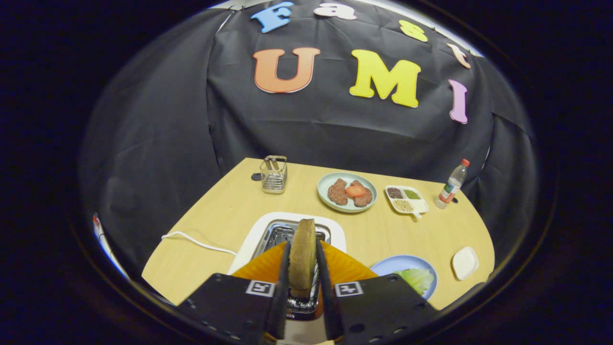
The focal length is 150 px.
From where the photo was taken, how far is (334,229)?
0.181 meters

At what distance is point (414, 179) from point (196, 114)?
1.134 meters

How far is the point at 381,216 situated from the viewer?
0.420 metres

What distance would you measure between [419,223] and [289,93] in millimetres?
785

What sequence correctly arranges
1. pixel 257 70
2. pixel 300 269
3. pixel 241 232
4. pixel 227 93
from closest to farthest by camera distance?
pixel 300 269, pixel 241 232, pixel 257 70, pixel 227 93

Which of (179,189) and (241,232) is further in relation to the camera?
(179,189)

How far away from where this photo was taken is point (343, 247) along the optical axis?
157 millimetres

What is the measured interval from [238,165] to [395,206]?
0.682 meters

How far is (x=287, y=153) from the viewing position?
0.759m

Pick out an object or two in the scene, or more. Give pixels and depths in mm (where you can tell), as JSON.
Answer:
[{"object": "divided tray", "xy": [424, 206], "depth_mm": 435}, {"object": "wire rack", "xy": [274, 174]}, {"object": "bottle", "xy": [452, 185]}, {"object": "toaster", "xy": [292, 230]}, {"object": "bread", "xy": [303, 256], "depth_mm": 98}, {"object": "blue plate", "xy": [397, 263], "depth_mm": 247}]

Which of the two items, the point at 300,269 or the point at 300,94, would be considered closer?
the point at 300,269

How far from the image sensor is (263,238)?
0.170m

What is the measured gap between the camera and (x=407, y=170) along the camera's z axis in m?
0.739

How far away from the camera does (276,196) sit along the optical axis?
1.583 ft

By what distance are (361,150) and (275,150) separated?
42.5 cm

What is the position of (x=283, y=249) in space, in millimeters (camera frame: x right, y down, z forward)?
(-23, 72, 115)

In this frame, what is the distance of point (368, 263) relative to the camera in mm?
269

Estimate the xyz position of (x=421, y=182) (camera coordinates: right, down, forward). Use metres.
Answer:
(0.540, 0.041, 0.614)
